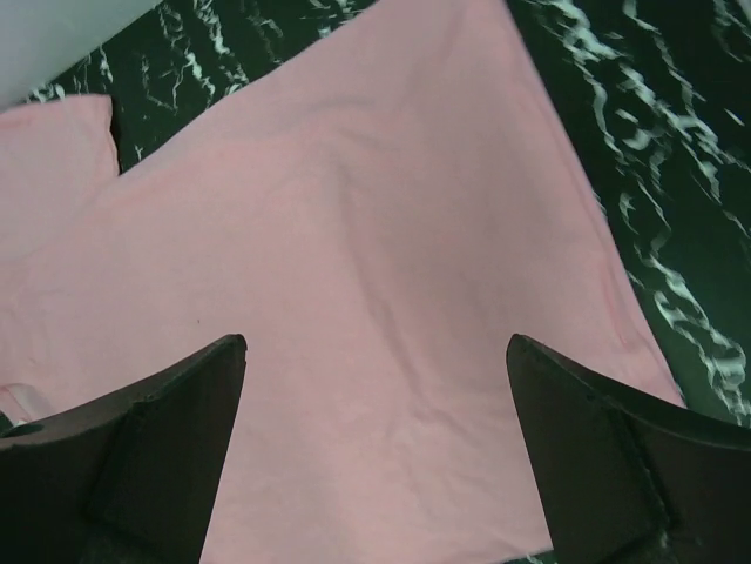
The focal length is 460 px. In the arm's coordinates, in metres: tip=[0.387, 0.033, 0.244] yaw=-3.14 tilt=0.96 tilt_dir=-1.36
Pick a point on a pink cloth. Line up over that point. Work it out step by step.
Pink cloth: pixel (379, 212)
Where the gripper would land: (460, 328)
Gap right in the picture ≈ -0.066 m
Gap up in the picture ≈ 0.098 m
Picture right, in the arm's axes = (cos(yaw), sin(yaw)) = (cos(-3.14), sin(-3.14)) = (-1.000, -0.002)
Picture up, in the arm's axes = (-sin(yaw), cos(yaw)) = (0.002, -1.000)
Move = gap right × picture right + gap up × picture up = -0.066 × (-1.000, -0.002) + 0.098 × (0.002, -1.000) = (0.066, -0.098) m
Goal = tip + move = (0.387, 0.033) + (0.066, -0.098) = (0.453, -0.065) m
Length of the move = √(0.066² + (-0.098)²) = 0.118 m
Lined up before the move (within 0.02 m)? 0.118 ≥ 0.02, so no
